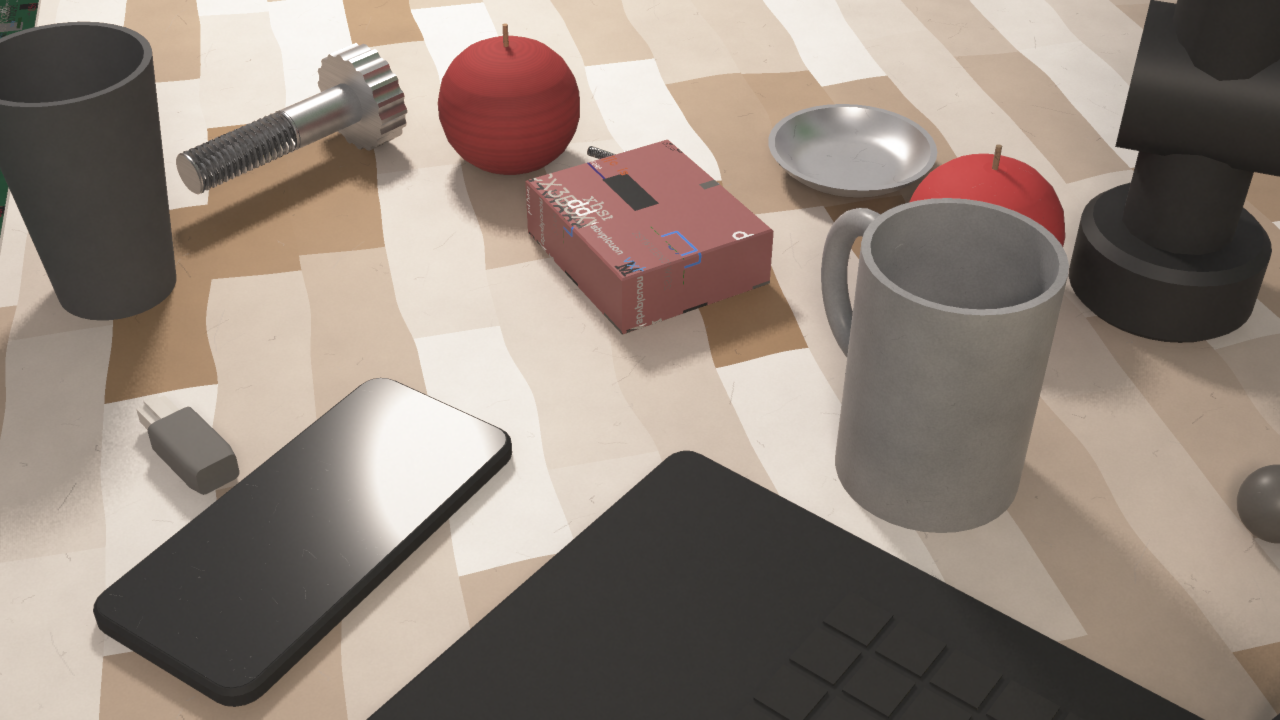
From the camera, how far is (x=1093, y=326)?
600 mm

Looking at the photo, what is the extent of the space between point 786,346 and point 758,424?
49 mm

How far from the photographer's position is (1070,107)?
742 mm

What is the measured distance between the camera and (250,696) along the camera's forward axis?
0.446 metres

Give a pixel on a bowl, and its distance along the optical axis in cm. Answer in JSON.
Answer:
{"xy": [852, 149], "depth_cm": 70.0}

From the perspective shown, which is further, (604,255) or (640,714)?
(604,255)

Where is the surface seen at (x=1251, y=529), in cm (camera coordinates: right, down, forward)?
(20.8, 5.8, 49.9)

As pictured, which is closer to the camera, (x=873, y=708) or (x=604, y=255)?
(x=873, y=708)

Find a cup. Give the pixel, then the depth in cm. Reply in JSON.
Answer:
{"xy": [88, 164], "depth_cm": 54.7}

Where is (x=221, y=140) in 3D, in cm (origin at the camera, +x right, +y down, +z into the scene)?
(-18.5, -9.7, 64.7)

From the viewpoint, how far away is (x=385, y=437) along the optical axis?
53.2cm

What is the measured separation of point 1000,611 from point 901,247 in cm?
12.7

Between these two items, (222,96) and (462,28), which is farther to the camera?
(462,28)

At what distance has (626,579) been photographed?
1.554ft

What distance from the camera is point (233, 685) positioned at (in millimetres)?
444

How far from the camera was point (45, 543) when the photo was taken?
501 mm

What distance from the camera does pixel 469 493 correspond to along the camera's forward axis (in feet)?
1.691

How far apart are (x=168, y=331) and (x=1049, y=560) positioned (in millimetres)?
352

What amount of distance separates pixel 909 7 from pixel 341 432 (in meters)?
0.455
